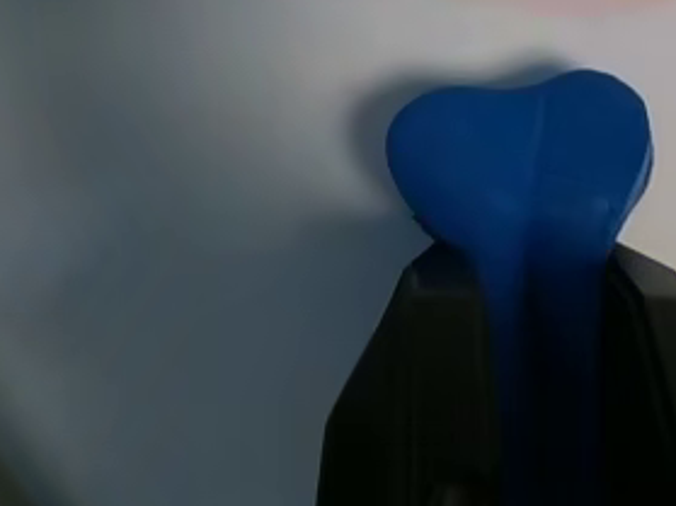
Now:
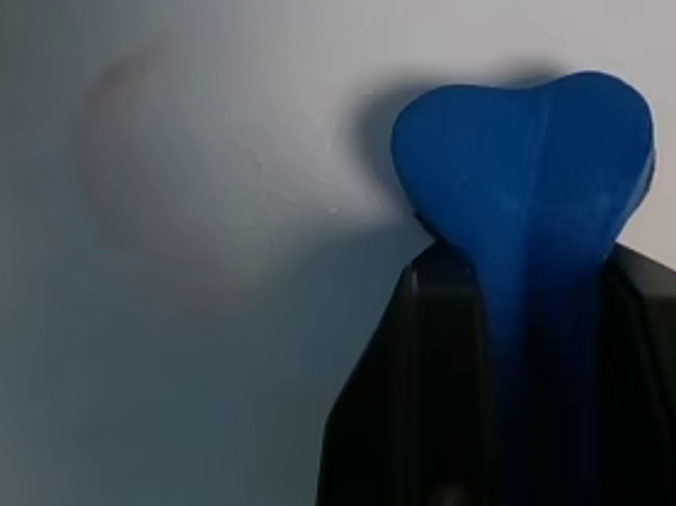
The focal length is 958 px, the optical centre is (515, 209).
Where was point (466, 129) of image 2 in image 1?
moved
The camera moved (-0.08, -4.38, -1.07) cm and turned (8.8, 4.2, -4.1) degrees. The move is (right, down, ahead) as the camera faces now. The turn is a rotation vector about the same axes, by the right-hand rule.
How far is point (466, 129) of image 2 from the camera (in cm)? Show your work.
Same point in image 1: it moved, so can't triangulate
Estimated depth ~ 13.9 cm
